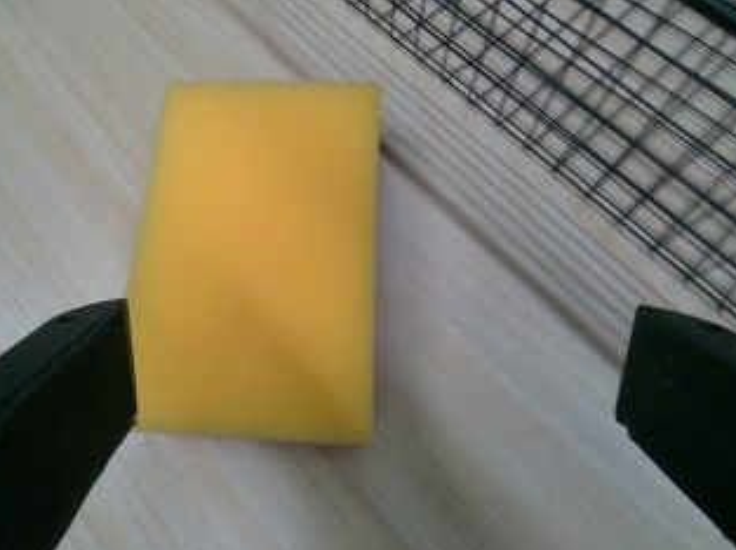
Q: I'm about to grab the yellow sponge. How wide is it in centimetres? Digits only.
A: 6.9
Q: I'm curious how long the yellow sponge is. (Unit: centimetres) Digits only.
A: 10.7
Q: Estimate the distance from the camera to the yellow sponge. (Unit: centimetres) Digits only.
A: 14.1
